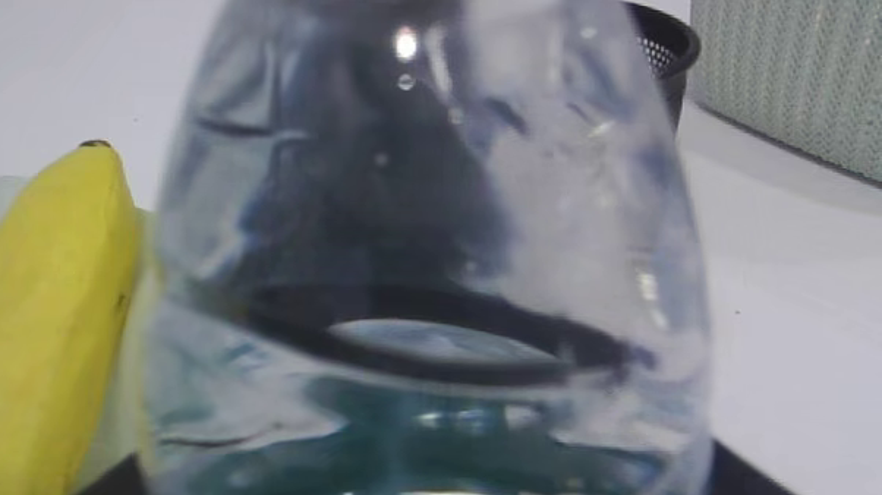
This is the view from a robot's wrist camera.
Estimate depth: the basket at 796,46. I need it in cm. Tell me briefly.

Looks like 33.3 centimeters.

does the tool need to go right to center on the basket at 796,46
Return a boolean.

true

what depth is the banana at 32,353 at
I need it in cm. Answer in a sentence.

I'd say 16.5 centimeters.

